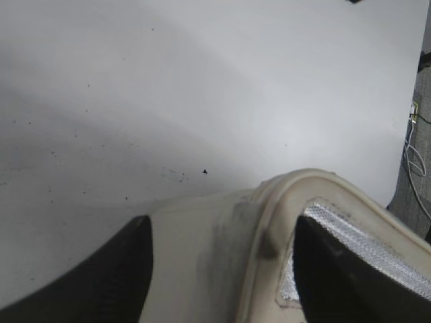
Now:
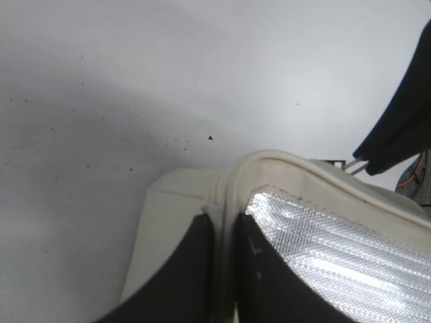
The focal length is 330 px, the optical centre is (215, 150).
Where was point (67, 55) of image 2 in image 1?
[73, 82]
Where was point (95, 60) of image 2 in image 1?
[100, 89]
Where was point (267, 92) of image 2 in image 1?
[259, 132]
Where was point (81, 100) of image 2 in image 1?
[83, 126]
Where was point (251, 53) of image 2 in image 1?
[246, 95]
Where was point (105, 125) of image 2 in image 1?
[104, 152]
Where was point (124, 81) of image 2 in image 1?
[127, 111]
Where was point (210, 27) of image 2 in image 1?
[210, 68]
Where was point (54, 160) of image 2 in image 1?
[50, 184]
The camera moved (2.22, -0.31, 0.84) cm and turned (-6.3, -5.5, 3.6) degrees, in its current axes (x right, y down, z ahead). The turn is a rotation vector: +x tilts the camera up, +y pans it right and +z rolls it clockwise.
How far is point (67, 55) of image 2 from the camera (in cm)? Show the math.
In image 1: (73, 82)
Lens distortion: small
Without the rotation = (73, 82) rotated by (6.3, 5.5, -3.6) degrees = (101, 55)
Disparity in x = 101 - 67 = 34 px
Pixels from centre = 101 - 215 = -114 px
Depth = (focal length * move right - pixels from centre * move ahead) / disparity = (330 * 2.22 - (-114) * 0.84) / 34 = (732.6 - (-95.76)) / 34 = 828.36 / 34 = 24.4 cm
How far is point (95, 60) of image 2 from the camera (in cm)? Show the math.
In image 1: (100, 89)
Lens distortion: small
Without the rotation = (100, 89) rotated by (6.3, 5.5, -3.6) degrees = (127, 59)
Disparity in x = 127 - 95 = 32 px
Pixels from centre = 127 - 215 = -88 px
Depth = (focal length * move right - pixels from centre * move ahead) / disparity = (330 * 2.22 - (-88) * 0.84) / 32 = (732.6 - (-73.92)) / 32 = 806.52 / 32 = 25.2 cm
